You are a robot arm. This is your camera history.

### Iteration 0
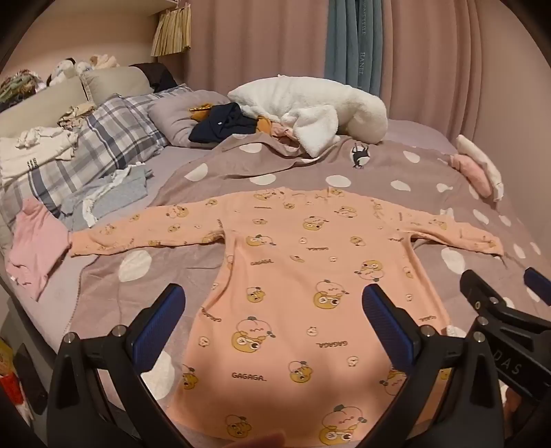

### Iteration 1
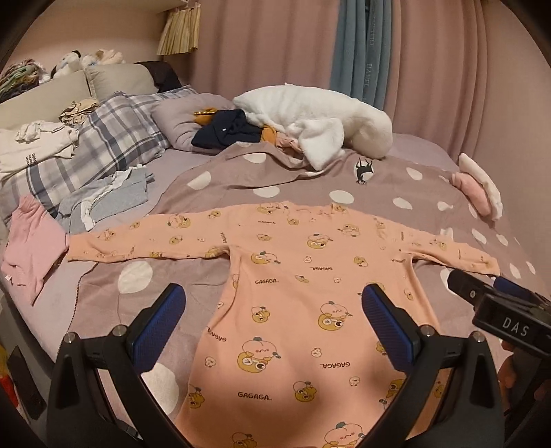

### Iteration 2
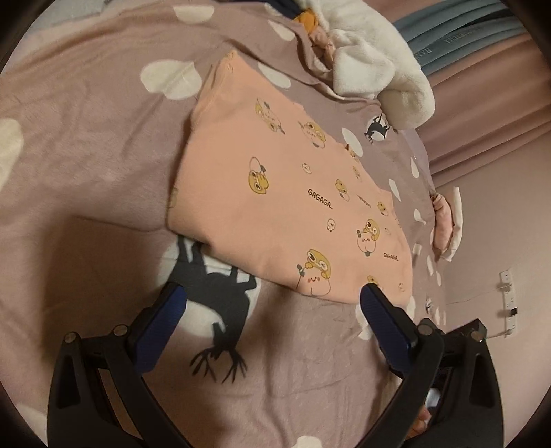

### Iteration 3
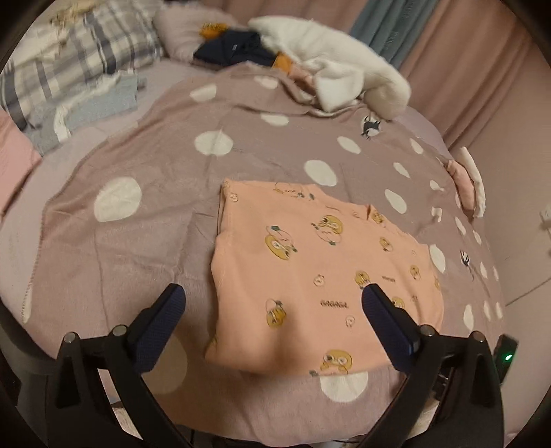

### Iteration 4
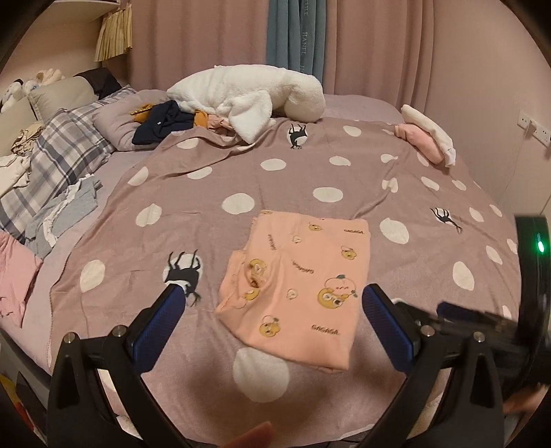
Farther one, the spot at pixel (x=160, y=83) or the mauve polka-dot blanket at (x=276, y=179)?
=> The spot at pixel (x=160, y=83)
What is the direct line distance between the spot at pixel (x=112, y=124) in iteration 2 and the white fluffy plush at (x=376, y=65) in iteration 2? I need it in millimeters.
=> 523 mm
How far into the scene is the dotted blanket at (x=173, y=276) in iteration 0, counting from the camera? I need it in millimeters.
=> 270 mm
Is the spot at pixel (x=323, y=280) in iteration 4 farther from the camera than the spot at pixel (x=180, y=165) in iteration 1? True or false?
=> False
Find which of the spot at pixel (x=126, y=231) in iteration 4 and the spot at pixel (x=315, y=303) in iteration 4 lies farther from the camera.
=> The spot at pixel (x=126, y=231) in iteration 4
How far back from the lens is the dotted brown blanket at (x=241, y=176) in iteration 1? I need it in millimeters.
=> 530 mm
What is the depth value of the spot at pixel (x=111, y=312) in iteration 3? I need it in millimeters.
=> 137 mm
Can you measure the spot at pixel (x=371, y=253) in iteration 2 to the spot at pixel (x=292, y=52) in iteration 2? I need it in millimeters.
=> 383 mm
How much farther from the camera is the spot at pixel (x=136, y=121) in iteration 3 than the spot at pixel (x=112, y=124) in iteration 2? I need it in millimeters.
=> 186 mm
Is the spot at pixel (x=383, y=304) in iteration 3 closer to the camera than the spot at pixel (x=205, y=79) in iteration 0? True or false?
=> True
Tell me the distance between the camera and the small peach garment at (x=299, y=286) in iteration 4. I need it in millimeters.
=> 245 mm
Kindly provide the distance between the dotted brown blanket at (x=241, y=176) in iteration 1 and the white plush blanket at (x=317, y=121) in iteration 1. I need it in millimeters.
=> 302 mm
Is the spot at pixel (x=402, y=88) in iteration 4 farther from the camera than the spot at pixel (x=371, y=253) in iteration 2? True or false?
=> True
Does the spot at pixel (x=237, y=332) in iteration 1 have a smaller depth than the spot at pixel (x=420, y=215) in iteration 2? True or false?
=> True
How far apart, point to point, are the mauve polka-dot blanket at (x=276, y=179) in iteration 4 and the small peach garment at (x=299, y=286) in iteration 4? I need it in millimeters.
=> 300 mm
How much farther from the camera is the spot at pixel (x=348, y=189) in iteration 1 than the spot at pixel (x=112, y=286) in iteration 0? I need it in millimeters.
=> 329 mm
